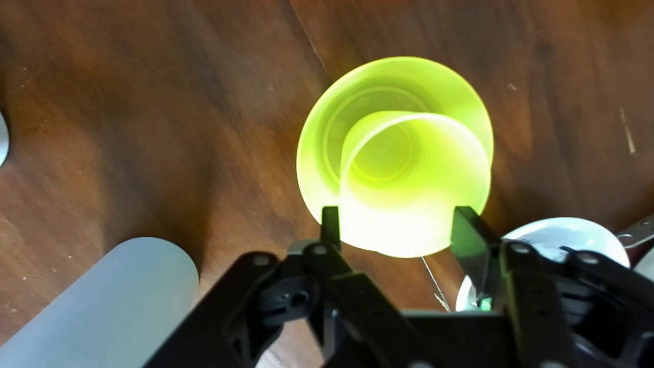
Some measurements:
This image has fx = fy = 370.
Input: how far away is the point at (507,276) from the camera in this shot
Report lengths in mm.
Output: Looks like 102 mm.
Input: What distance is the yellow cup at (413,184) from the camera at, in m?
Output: Approximately 0.246 m.
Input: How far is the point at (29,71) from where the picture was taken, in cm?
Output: 23.5 cm from the camera.
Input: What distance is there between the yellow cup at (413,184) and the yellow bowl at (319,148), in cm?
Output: Looks like 6.8 cm.
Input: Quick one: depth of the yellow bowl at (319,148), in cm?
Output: Its depth is about 25.8 cm.
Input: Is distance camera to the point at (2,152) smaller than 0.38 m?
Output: yes
